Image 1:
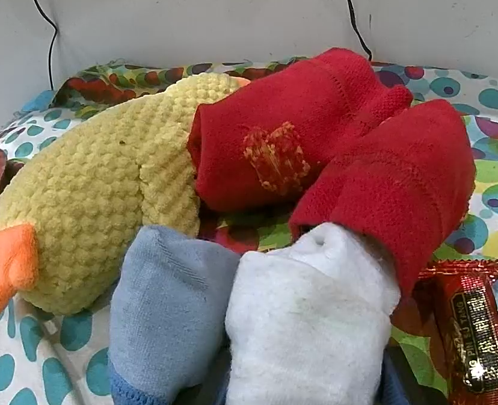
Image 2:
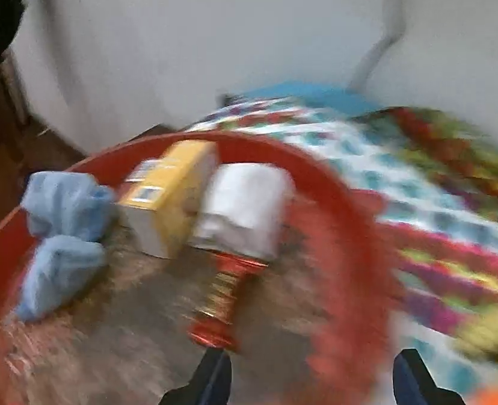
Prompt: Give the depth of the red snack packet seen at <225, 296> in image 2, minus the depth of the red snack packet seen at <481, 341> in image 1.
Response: 13.4cm

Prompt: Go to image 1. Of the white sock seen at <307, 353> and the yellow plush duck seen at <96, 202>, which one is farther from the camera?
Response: The yellow plush duck

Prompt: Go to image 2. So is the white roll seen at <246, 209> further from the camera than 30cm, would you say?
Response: No

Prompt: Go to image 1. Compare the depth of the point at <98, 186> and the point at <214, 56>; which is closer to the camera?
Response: The point at <98, 186>

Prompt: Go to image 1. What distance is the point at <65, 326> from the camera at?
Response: 16.9cm

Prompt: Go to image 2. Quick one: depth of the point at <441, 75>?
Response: 32.0cm

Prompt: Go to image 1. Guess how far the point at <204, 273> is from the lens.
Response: 10.6cm

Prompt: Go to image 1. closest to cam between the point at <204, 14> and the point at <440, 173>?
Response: The point at <440, 173>

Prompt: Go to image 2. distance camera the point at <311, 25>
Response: 41.0cm

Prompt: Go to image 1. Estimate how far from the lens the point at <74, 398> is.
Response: 13.2cm

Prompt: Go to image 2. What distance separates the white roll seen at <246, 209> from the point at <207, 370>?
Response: 15.4cm

